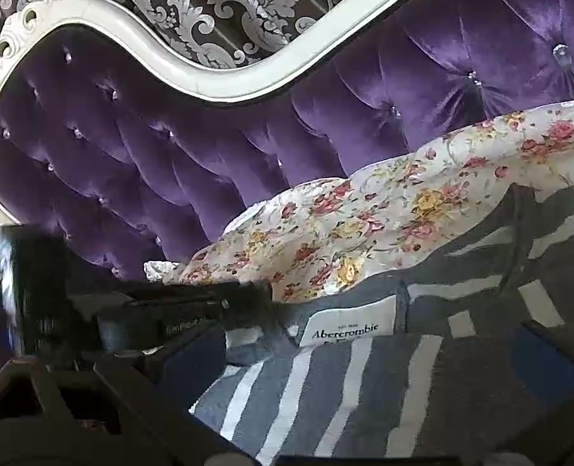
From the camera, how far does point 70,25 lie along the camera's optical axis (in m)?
0.70

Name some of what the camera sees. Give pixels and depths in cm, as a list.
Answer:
- purple tufted headboard [493, 56]: 35.8 cm

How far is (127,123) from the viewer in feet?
2.31

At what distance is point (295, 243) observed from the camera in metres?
0.48

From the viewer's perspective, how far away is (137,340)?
0.26 m

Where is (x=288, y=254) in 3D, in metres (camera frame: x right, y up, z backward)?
(0.001, -0.021, -0.475)

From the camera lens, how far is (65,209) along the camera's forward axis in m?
0.78

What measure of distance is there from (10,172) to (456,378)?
839 millimetres

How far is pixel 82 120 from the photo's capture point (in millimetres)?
719

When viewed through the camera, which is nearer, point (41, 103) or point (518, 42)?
point (518, 42)

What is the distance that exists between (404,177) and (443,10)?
162 millimetres

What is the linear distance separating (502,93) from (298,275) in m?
0.24

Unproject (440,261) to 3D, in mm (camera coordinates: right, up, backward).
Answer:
(100, -19, -299)

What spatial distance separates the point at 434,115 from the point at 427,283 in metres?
0.21

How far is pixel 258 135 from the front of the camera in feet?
1.99

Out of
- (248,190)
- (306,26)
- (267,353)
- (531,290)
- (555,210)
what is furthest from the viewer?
(248,190)

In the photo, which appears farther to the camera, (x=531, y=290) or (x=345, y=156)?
(x=345, y=156)

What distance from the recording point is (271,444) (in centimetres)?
23.8
